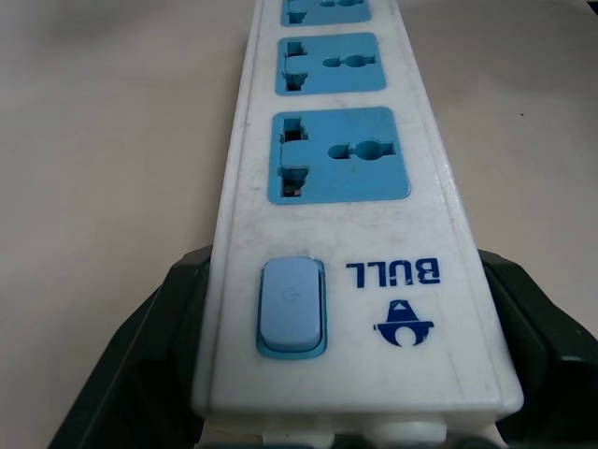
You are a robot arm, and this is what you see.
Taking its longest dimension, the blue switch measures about 2 cm.
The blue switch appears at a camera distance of 7 cm.
